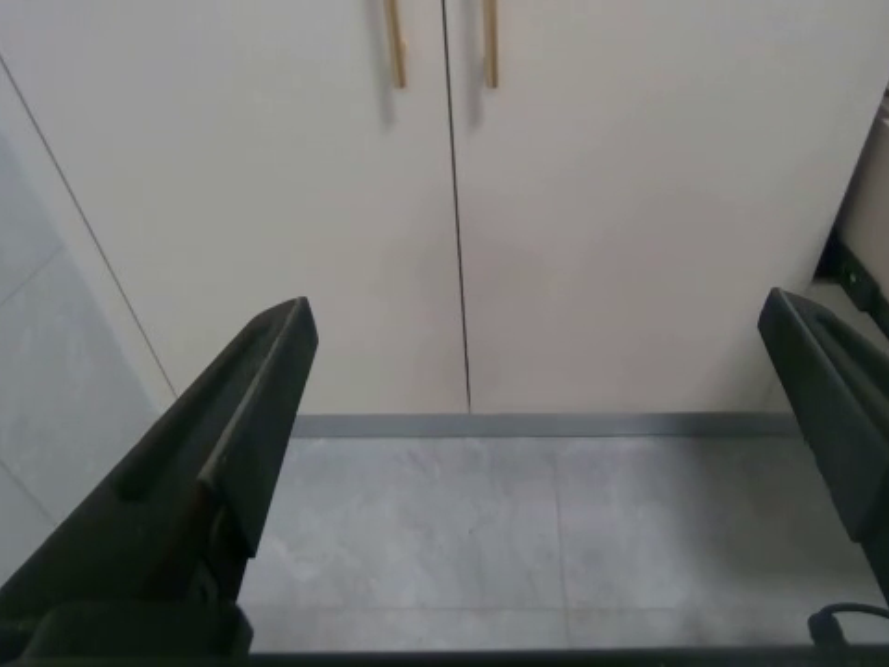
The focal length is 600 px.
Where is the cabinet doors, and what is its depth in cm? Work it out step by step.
Location: (647, 186)
Edge pixels: (456, 205), (834, 205)
Size in the image = 834 - 456 = 378 px
Physical size ≈ 40.9 cm
Depth = focal length * physical size / size in the image = 600 * 40.9 / 378 = 64.9 cm
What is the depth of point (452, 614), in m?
0.771
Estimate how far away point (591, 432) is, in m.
0.958
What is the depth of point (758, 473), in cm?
91.3
